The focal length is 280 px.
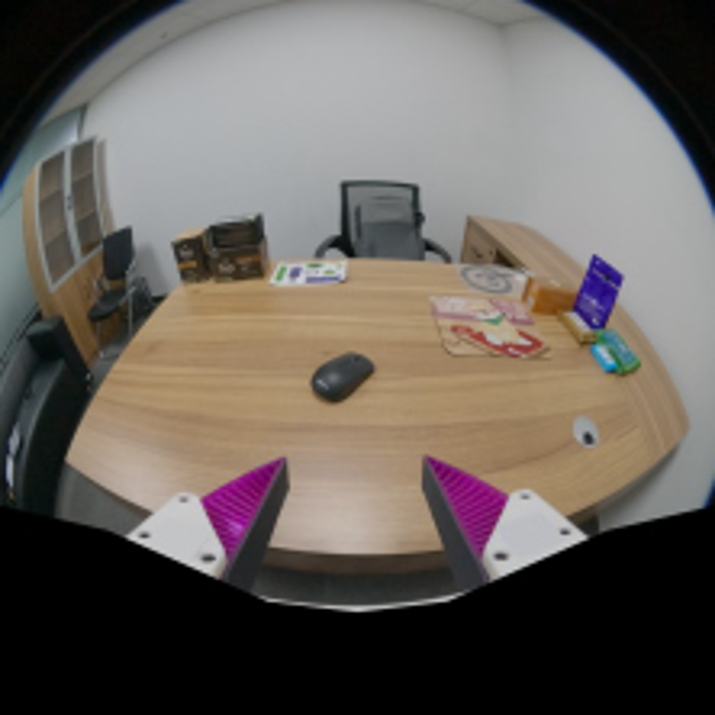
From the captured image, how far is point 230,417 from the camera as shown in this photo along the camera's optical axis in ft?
1.26

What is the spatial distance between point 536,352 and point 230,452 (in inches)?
22.92

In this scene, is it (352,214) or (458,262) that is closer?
(352,214)

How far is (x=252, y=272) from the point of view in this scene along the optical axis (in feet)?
2.27

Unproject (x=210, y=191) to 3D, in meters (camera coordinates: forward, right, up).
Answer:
(1.507, -1.020, 1.152)

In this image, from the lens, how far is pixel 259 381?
0.44 meters

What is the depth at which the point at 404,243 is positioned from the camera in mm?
1249

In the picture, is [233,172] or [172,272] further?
[172,272]

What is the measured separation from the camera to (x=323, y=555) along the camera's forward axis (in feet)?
0.83

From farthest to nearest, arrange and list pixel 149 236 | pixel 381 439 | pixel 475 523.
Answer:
pixel 149 236
pixel 381 439
pixel 475 523

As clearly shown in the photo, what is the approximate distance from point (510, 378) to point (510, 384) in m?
0.02

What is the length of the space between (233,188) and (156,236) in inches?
31.72

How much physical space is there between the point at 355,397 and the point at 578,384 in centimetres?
44.8

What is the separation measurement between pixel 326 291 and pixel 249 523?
60.4 centimetres

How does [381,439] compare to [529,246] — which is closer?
[381,439]

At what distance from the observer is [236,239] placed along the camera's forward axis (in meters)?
0.63

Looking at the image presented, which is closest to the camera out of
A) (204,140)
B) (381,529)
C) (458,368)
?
(381,529)

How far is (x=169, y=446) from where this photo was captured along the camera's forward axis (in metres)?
0.33

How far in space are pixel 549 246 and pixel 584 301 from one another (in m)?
0.76

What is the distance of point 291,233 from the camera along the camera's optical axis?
1.78 metres

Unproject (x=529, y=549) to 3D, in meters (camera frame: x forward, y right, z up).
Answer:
(0.060, 0.055, -0.062)

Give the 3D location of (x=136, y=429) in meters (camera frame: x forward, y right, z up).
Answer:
(0.344, -0.363, -0.120)

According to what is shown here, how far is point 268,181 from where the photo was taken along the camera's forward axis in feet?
4.98
